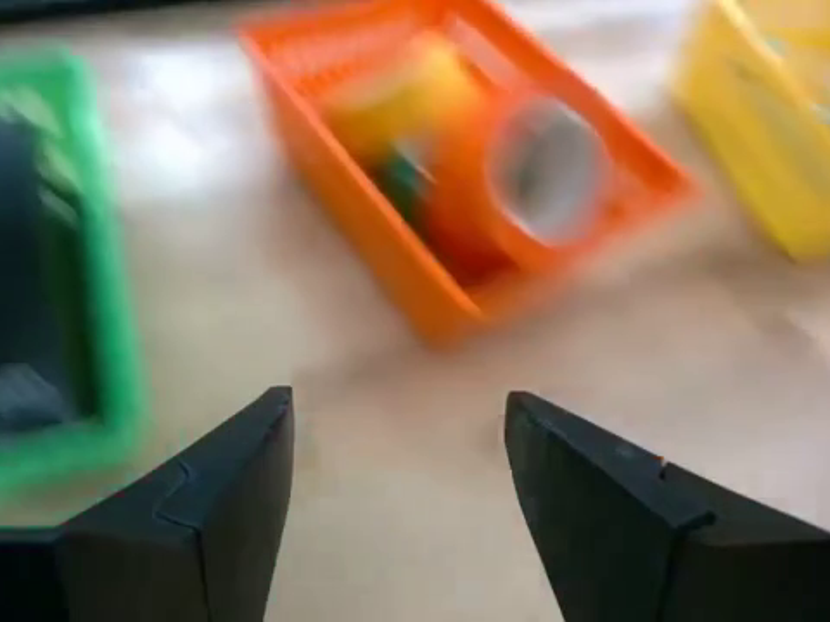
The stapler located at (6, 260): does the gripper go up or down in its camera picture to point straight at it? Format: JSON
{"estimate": "up"}
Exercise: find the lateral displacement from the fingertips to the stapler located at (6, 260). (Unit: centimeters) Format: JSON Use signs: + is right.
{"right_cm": -11.9}
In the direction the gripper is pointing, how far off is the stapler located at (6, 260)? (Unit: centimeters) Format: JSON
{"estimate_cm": 7.4}
